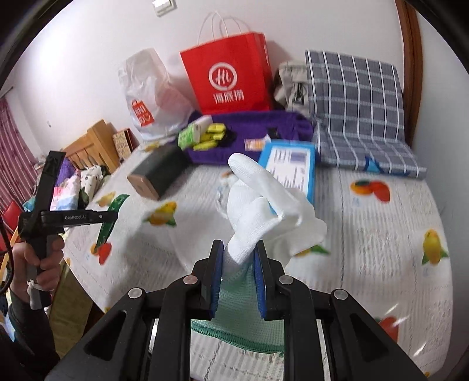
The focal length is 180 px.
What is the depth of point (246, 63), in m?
0.378
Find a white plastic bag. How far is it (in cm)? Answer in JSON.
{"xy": [160, 111], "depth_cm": 47.8}
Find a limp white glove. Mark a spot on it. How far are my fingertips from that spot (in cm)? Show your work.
Where the fingertips would meet: at (239, 249), depth ≈ 12.9 cm
Limp white glove: at (287, 233), depth ≈ 12.4 cm
Ahead = object depth − fingertip depth = 12.4 − 12.9 = -0.5 cm
Right of the fingertips ≈ 3.4 cm
Down from the fingertips ≈ -1.2 cm
Distance = √(ahead² + right² + down²) = √((-0.5)² + 3.4² + (-1.2)²) = 3.6 cm
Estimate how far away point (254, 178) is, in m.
0.133
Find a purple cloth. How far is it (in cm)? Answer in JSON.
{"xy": [249, 124], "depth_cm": 49.0}
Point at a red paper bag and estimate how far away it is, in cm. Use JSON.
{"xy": [228, 70], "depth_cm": 40.5}
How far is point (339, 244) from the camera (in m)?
0.214
